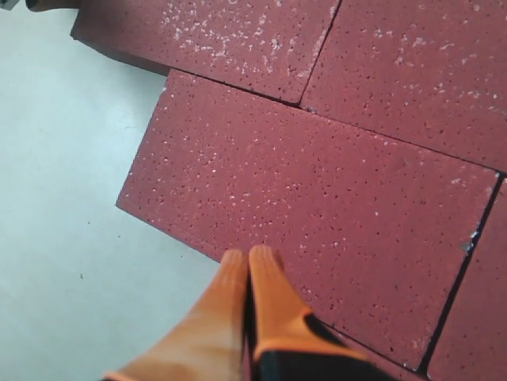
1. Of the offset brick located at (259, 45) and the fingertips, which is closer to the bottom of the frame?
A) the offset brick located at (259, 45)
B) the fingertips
B) the fingertips
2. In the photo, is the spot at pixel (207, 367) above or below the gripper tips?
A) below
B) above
A) below
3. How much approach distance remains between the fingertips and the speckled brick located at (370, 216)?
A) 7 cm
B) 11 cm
B) 11 cm
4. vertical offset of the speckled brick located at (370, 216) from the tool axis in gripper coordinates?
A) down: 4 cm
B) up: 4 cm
A) down: 4 cm
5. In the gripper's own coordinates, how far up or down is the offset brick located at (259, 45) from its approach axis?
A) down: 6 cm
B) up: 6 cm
B) up: 6 cm
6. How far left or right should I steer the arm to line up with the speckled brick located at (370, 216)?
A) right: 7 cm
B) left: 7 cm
A) right: 7 cm
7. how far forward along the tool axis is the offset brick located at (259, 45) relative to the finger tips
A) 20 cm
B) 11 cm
A) 20 cm
